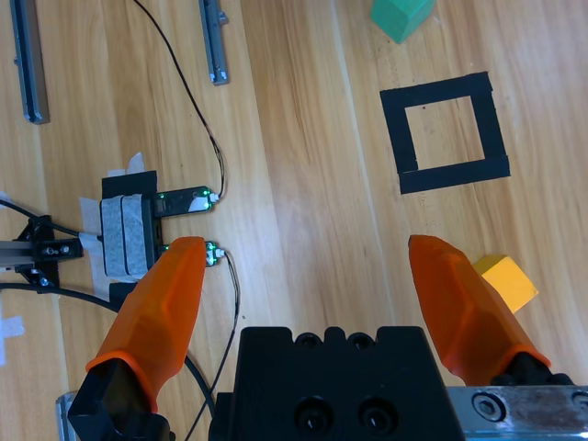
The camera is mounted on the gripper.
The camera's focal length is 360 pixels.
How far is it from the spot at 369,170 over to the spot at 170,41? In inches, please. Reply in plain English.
Roughly 9.4 in.
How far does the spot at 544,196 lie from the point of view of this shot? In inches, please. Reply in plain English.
12.9 in from the camera.
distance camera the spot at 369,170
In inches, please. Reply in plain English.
Somewhere near 13.4 in.
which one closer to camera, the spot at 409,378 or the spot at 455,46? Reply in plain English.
The spot at 409,378 is closest.
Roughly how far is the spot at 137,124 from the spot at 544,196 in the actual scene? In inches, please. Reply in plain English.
Somewhere around 15.5 in.
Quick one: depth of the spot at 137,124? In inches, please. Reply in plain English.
I'd say 14.0 in.
